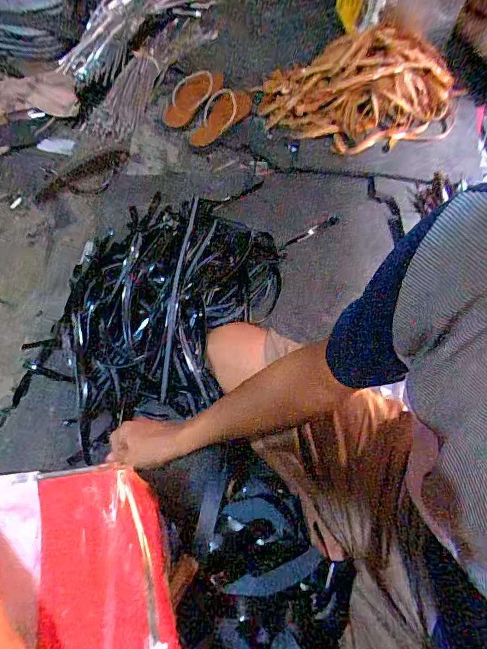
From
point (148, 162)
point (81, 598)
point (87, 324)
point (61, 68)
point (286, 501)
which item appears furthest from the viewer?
point (61, 68)

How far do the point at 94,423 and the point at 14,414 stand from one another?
161mm

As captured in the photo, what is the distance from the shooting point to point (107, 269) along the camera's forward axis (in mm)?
713

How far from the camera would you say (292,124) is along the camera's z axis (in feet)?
3.203

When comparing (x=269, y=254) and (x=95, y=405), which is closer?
(x=95, y=405)

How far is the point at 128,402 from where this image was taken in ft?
2.232

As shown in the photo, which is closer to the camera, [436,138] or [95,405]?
[95,405]

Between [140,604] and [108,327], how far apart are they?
527 millimetres

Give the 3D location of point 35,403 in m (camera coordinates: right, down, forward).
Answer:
(-0.365, 0.138, 0.712)

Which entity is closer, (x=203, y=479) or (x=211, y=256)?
(x=203, y=479)

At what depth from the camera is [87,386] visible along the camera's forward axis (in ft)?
2.240

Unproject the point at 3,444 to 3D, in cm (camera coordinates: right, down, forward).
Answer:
(-40.6, 20.3, 68.6)

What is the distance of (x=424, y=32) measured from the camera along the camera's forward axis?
3.482ft

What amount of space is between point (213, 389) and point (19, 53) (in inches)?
43.63

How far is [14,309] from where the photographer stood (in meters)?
0.821

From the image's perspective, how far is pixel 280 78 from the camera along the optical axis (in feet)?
3.523

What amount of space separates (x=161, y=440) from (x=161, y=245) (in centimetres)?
34.0

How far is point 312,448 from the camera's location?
1.791ft

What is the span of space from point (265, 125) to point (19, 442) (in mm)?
915

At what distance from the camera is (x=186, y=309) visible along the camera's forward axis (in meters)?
0.719

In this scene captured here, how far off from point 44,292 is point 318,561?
0.696 meters

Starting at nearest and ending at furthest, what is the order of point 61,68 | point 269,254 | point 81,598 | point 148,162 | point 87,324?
point 81,598
point 87,324
point 269,254
point 148,162
point 61,68

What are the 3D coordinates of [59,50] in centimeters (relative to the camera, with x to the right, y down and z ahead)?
(-48.3, -72.2, 106.8)
